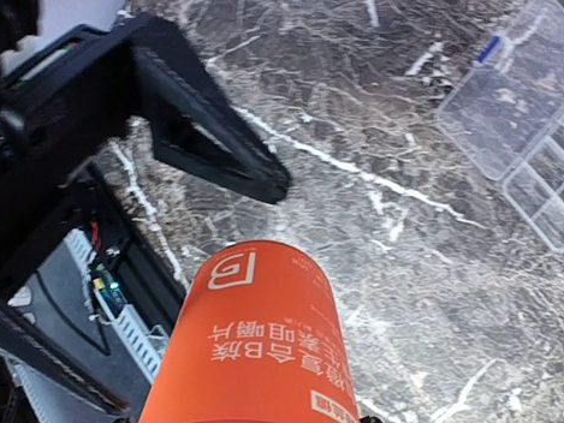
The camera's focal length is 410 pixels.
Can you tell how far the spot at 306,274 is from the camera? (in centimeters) Roughly 11.7 cm from the viewpoint.
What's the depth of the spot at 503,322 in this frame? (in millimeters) It's about 264 mm away.
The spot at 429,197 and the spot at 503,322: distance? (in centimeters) The distance is about 10.8 cm.
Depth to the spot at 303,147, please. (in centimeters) Approximately 35.7 cm.
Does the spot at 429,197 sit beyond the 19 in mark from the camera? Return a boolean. false
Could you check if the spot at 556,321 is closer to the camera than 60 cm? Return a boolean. true
